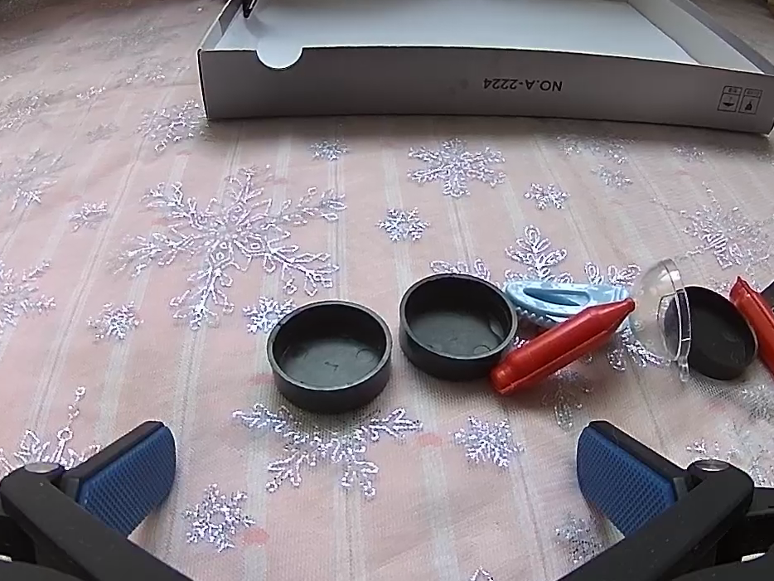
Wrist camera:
Suppose the light blue clip at x=542, y=302 gets flicked horizontally so it crosses the whole picture before leaving. Does it go right or left?
left

Scanning the picture left to right like English text, which would you reach first, the black cap at x=331, y=351 or the light blue clip at x=542, y=302?
the black cap

